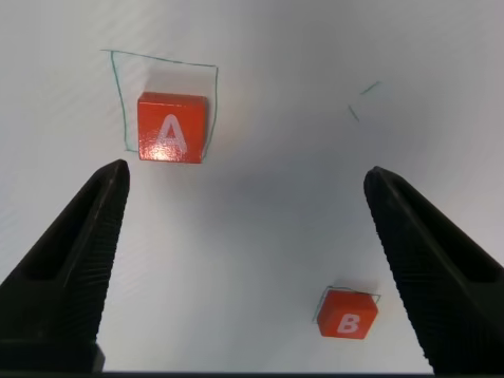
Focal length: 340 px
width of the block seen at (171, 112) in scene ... 31 millimeters.
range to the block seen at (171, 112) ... 151 millimeters.
